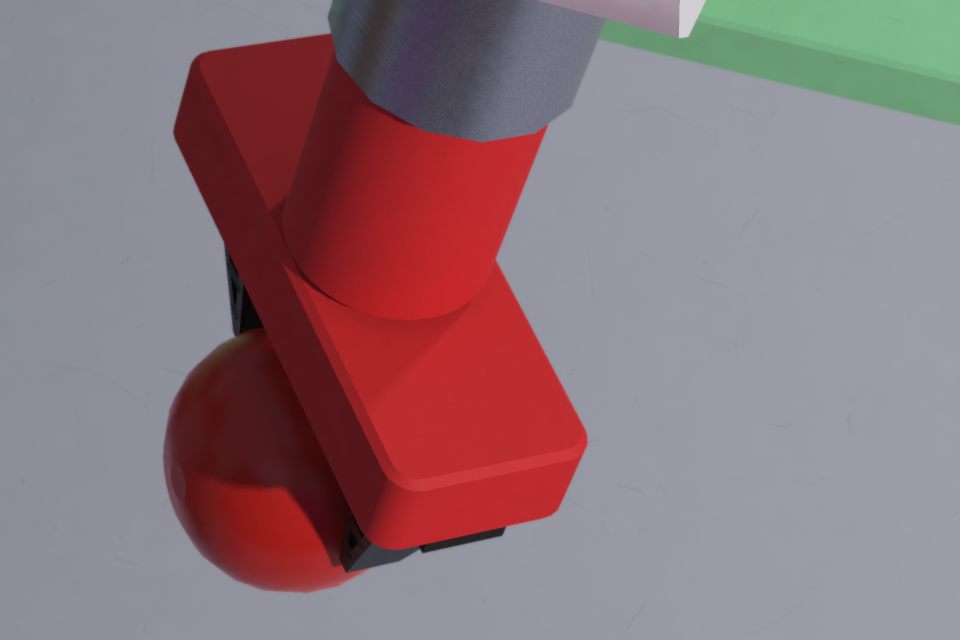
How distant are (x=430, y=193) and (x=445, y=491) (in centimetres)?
6.8

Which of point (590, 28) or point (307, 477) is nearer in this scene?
point (590, 28)

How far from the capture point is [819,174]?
231.1 centimetres

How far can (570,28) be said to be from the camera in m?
0.74

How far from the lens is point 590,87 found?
234.4cm

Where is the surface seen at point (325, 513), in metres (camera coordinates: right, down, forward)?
(-0.038, 0.047, 0.858)

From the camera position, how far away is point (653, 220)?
2.29m

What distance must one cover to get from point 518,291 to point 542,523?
170 millimetres

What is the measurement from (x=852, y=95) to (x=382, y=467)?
0.56 metres

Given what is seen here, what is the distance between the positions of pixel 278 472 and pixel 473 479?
7.9 cm

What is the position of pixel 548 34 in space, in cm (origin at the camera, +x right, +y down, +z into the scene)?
(1.4, -6.0, 73.8)

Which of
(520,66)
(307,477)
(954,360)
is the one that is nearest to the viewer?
(520,66)

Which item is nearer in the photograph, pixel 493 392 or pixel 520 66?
pixel 520 66

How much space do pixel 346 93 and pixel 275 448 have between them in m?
0.12

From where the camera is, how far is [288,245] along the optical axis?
815 millimetres

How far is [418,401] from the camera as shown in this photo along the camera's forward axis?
800 mm

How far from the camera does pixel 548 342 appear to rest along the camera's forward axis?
2.24 meters

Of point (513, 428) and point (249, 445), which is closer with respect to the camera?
point (513, 428)

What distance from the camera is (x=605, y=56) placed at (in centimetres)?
235.7

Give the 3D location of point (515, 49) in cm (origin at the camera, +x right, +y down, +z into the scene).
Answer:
(0.7, -5.7, 73.7)

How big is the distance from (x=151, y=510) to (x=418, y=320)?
1.38 metres

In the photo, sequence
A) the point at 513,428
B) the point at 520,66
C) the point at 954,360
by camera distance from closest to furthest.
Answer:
the point at 520,66, the point at 513,428, the point at 954,360

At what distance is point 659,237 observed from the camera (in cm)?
228.3
